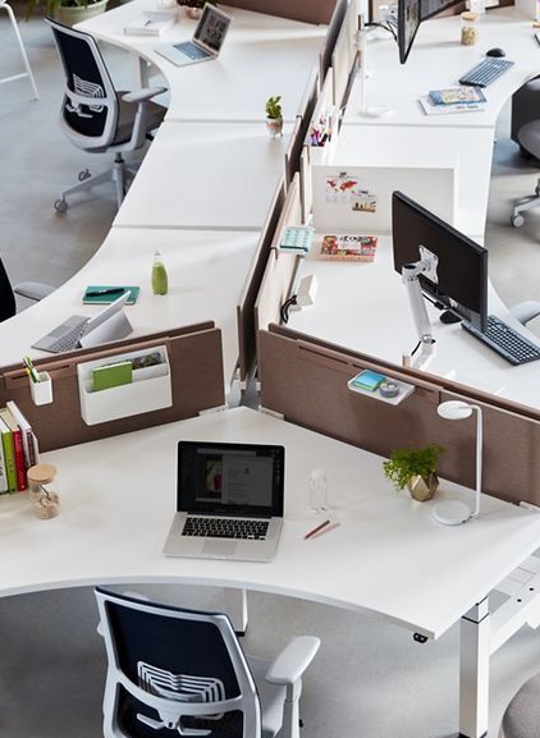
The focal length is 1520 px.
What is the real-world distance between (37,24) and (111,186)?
2.70 m

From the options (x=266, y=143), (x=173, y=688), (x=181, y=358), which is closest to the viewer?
(x=173, y=688)

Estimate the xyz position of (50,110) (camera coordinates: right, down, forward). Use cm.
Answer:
(-131, -154, 899)

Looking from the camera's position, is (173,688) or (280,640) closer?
(173,688)

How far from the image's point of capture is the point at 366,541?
445 centimetres

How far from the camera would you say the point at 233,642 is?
376 centimetres

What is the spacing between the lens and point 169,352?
4878 millimetres

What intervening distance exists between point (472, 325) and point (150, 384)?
1.05 metres

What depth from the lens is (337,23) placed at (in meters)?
7.26

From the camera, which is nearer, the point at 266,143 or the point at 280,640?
the point at 280,640

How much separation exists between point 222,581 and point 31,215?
3934 millimetres

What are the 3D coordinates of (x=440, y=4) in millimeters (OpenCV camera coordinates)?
(875, -1867, 7708)

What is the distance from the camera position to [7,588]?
4317 mm

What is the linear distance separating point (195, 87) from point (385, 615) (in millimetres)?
3837

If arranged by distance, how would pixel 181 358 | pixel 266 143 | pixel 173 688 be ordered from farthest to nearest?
1. pixel 266 143
2. pixel 181 358
3. pixel 173 688

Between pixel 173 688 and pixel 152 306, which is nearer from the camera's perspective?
pixel 173 688

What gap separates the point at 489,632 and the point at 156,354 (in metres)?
1.35

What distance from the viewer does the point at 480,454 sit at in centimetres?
447

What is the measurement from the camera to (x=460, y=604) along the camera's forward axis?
4.21 meters

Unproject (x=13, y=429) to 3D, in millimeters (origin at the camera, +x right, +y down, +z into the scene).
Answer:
(-780, 182, 4635)

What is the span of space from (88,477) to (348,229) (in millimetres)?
1790

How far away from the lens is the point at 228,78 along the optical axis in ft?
24.5

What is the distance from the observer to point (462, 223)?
596 centimetres
